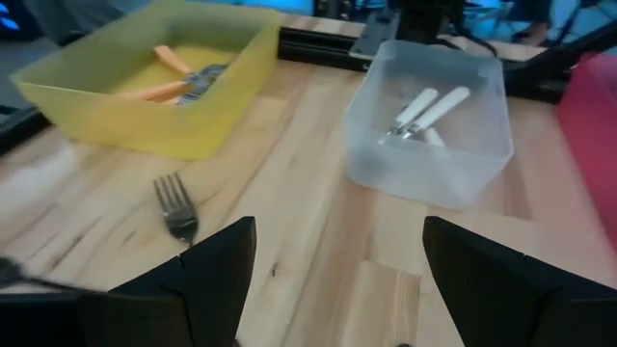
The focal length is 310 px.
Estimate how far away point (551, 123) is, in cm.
35.9
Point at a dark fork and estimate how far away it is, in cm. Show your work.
Position in the image: (174, 200)
Endpoints: (163, 215), (192, 206)
Size in pixels = √((192 − 163)² + (215 − 206)²) = 30 px
True size ≈ 2.4 cm
Distance from the camera = focal length × true size / size in pixels = 310 × 2.4 / 30 = 24.8 cm
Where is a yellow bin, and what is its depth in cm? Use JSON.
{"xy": [108, 66], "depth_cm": 37.4}
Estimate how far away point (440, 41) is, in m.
0.41
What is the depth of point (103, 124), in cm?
29.4
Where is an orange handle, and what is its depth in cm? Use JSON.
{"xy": [168, 56], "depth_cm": 42.7}
